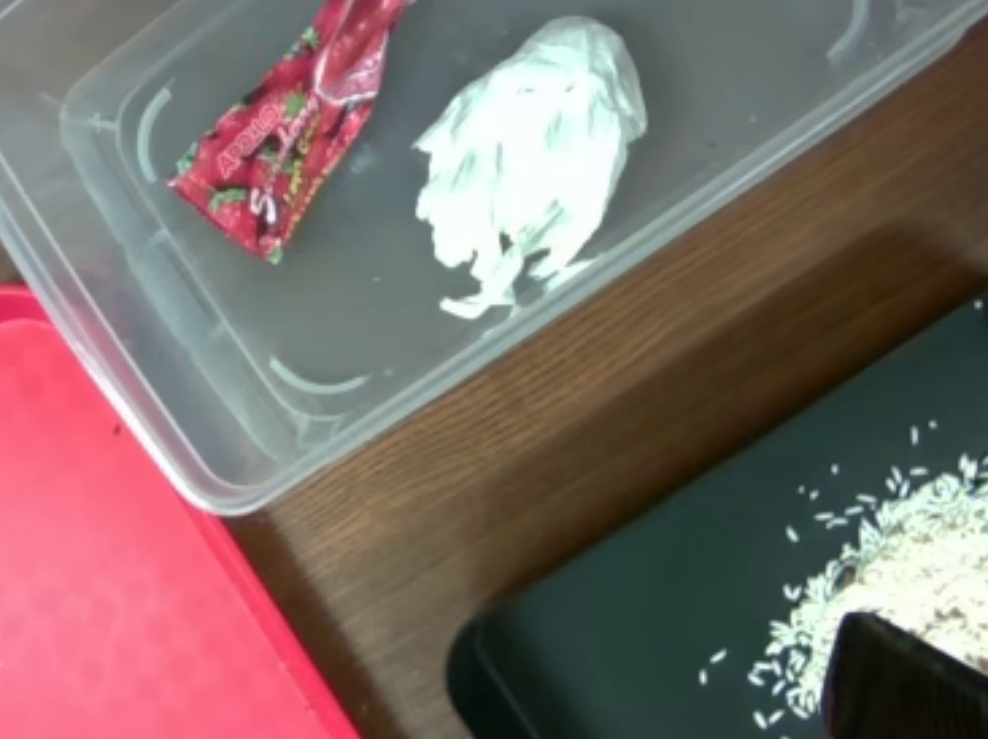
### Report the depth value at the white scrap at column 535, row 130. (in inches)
about 12.4 inches

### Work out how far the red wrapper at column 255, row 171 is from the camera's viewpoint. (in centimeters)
about 34.5 centimeters

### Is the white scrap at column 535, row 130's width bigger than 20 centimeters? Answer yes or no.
no

